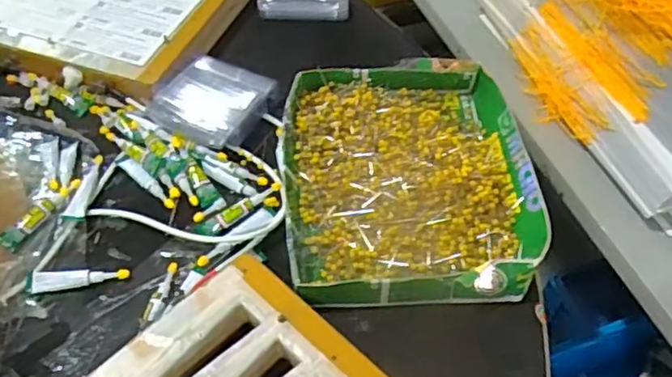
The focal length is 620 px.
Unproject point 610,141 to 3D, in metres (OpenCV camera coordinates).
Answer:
(0.256, -0.043, 0.577)

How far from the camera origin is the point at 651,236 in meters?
0.550

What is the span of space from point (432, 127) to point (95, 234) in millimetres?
335

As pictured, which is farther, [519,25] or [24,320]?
[519,25]

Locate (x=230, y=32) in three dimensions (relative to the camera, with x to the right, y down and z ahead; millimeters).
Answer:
(-131, -194, 767)

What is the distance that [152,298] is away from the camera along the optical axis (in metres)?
0.503

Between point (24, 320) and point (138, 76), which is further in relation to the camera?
point (138, 76)

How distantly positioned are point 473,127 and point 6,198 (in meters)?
0.463

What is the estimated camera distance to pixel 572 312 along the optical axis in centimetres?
86.7

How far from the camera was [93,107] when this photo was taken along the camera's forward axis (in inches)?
26.73

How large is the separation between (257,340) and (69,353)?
162mm

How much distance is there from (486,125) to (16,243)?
46.3 cm

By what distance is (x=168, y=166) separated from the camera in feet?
1.959

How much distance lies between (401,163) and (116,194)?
27.4 centimetres

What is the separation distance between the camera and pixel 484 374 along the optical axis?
1.520ft

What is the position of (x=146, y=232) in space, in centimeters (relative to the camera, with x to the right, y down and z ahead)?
(-17.2, 4.0, 56.3)

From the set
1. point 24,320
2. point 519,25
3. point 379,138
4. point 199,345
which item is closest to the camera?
point 199,345

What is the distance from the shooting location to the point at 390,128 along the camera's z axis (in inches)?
23.81

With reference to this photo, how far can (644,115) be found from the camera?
56.5cm

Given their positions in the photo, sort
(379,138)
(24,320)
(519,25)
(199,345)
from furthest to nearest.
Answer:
(519,25) > (379,138) > (24,320) > (199,345)

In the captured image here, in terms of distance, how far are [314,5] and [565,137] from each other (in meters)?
0.349

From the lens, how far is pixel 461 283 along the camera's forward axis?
0.483 m

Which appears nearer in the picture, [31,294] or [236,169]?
[31,294]
